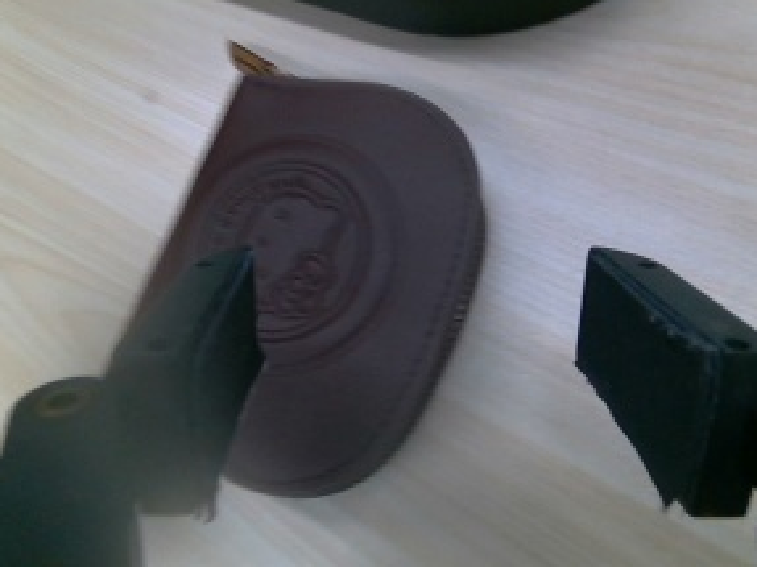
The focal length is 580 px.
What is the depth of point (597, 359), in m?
0.096
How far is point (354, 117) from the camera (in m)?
0.154
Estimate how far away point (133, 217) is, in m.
0.196
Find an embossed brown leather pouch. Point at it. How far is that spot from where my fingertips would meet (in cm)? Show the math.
Where the fingertips would meet: at (413, 283), depth ≈ 11.2 cm
Embossed brown leather pouch: at (336, 183), depth ≈ 15.0 cm
Forward = object depth − fingertip depth = 15.0 − 11.2 = 3.8 cm
Right of the fingertips ≈ -1.7 cm
Down from the fingertips ≈ -2.4 cm
Distance = √(forward² + right² + down²) = √(3.8² + (-1.7)² + (-2.4)²) = 4.8 cm
